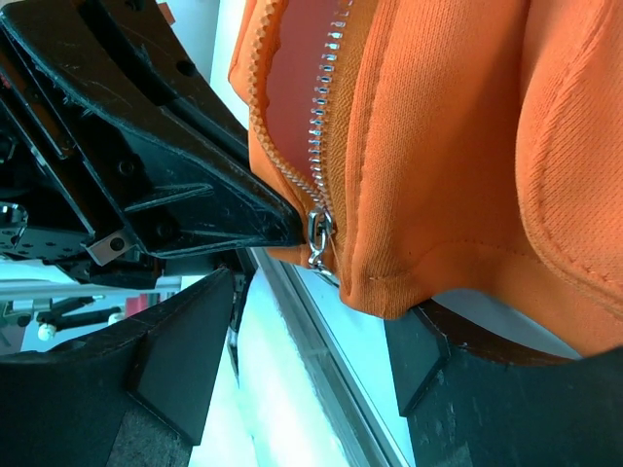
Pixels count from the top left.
- 3D distance between point (x=218, y=336) and the metal zipper slider at (x=316, y=233): 5.0 centimeters
- 3D distance between point (x=470, y=217) and point (x=376, y=344): 9.6 centimeters
- 3D distance between point (x=352, y=212) and point (x=354, y=85): 3.1 centimeters
- 3D distance between point (x=480, y=210) and point (x=408, y=387): 5.2 centimeters
- the metal zipper slider at (x=316, y=233) depth beyond point (x=354, y=85): 3.0 centimeters
- sensor-to-point (x=376, y=344) distance: 18.0 centimeters
- measured depth of point (x=218, y=336): 12.8 centimeters
- point (x=352, y=212) z distance from camera: 9.8 centimeters
